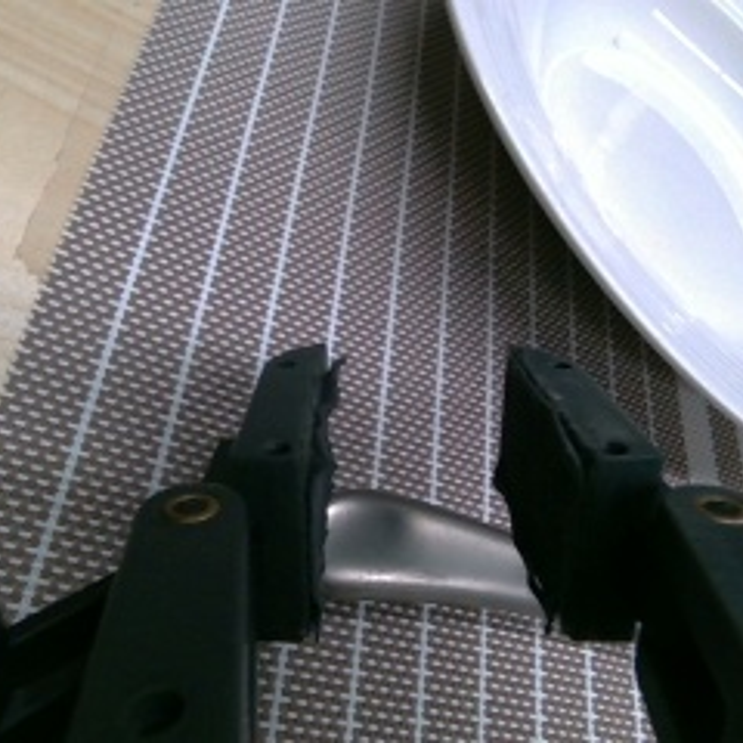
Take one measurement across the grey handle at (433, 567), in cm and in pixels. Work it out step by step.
Real span ≈ 1.4 cm
Opposite edges: (431, 601), (439, 508)
Apparent span = √((439 - 431)² + (601 - 508)²) = 93 px
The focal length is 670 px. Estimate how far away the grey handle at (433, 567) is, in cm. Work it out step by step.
Distance = focal length · real span / apparent span = 670 · 1.4 / 93 = 10.1 cm
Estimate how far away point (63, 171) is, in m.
0.117
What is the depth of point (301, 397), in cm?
8.4
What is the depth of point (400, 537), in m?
0.097
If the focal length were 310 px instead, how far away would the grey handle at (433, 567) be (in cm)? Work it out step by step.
Distance = focal length · real span / apparent span = 310 · 1.4 / 93 = 4.7 cm
